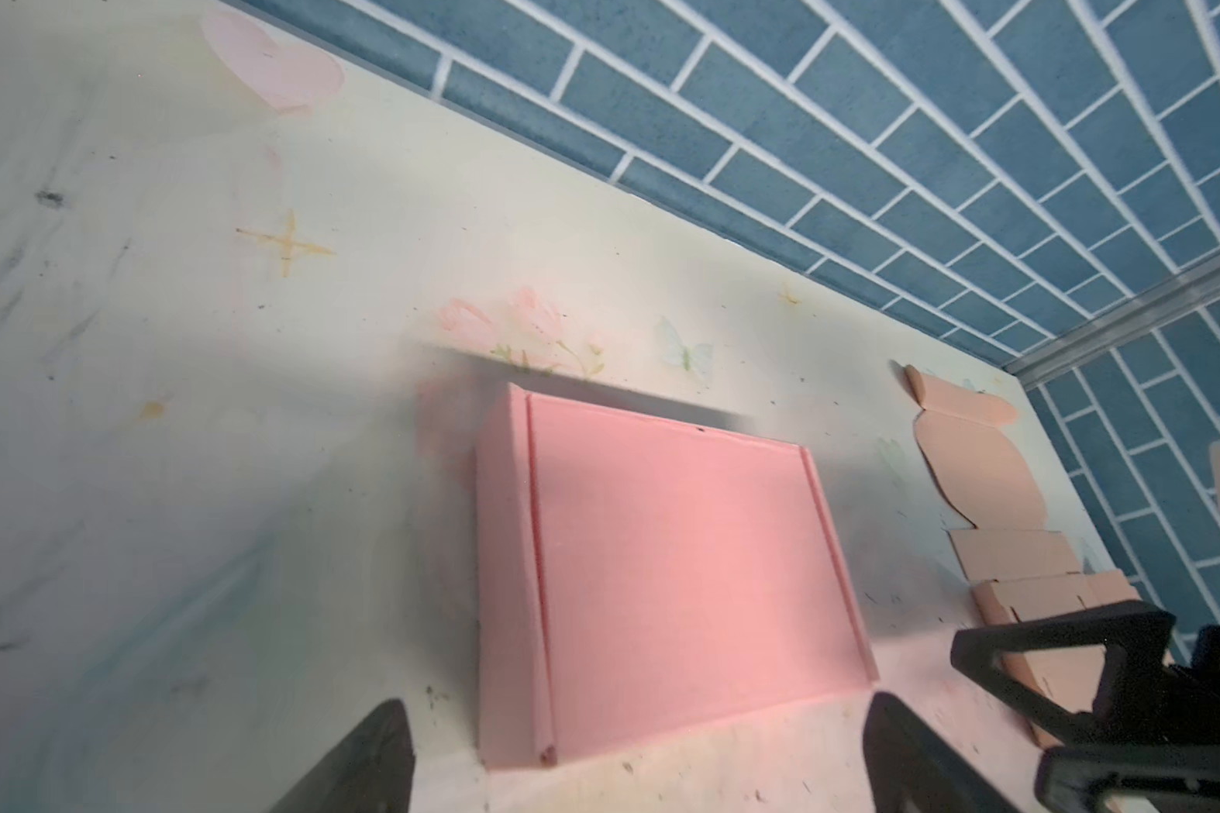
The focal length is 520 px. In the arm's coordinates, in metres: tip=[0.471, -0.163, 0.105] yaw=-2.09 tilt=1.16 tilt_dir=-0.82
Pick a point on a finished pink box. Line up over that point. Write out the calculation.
Finished pink box: at (666, 599)
Spot straight below the gripper: (453, 755)
Error right in the image ≈ 0.048 m
Error up in the image ≈ 0.040 m
Image right, in the arm's axes = (cos(yaw), sin(yaw)) = (cos(-2.09), sin(-2.09)) = (-0.496, -0.868)
Image up, in the arm's axes = (-sin(yaw), cos(yaw)) = (0.868, -0.496)
Move = error right * image right + error up * image up = 0.048 * (-0.496, -0.868) + 0.040 * (0.868, -0.496) = (0.011, -0.062) m
Target = tip + move = (0.471, -0.163) + (0.011, -0.062) = (0.482, -0.225) m
Distance to move = sqrt(0.011^2 + (-0.062)^2) = 0.063 m
Already lined up (within 0.02 m)? 0.063 >= 0.02, so no
